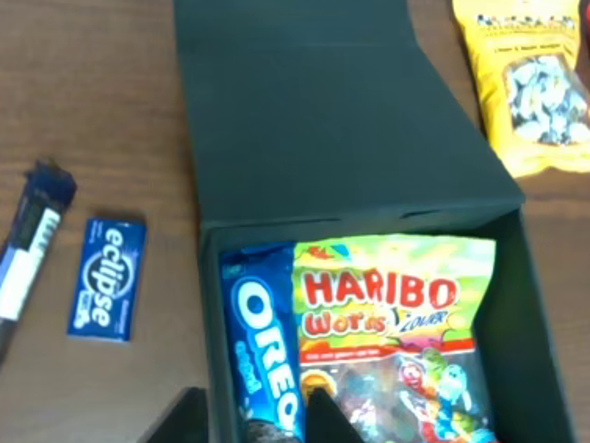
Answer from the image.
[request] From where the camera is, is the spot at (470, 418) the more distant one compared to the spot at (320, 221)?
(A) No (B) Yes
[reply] B
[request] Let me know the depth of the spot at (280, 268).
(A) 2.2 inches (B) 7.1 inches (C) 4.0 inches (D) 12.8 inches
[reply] D
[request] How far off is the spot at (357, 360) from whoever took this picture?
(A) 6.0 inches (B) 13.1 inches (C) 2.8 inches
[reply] B
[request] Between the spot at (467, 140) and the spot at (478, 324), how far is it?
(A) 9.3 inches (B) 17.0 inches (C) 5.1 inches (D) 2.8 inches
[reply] C
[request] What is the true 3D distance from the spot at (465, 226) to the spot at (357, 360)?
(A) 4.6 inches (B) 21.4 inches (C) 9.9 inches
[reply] A
